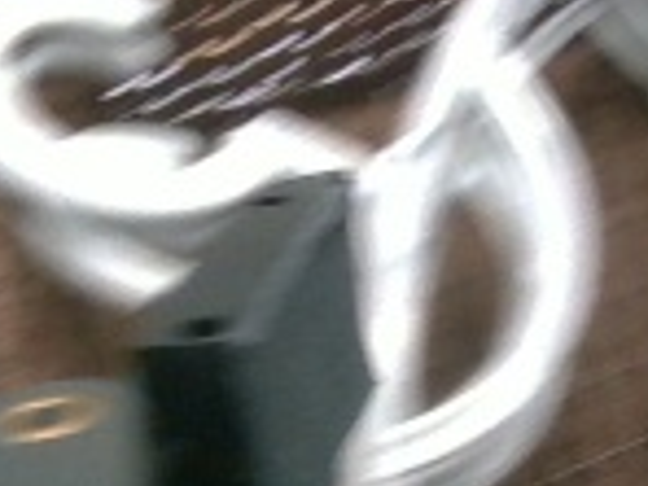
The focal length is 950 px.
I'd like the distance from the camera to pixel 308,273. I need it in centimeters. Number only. 9.6
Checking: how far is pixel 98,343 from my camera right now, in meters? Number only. 0.289
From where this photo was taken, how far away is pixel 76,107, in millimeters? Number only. 350
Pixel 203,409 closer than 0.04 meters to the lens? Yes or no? No
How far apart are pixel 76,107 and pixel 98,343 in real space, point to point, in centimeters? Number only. 9.7
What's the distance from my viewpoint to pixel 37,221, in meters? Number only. 0.212
